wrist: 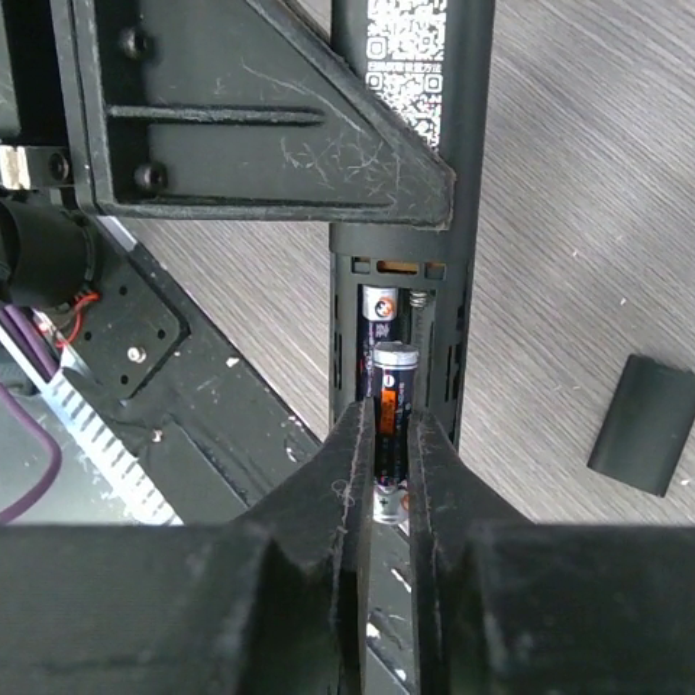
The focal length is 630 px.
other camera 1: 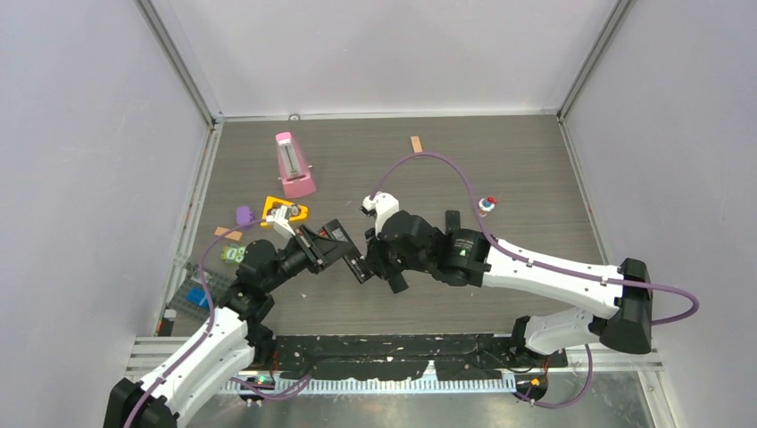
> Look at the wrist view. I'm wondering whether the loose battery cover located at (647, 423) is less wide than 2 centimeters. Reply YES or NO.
NO
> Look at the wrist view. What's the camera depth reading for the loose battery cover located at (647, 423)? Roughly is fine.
31 centimeters
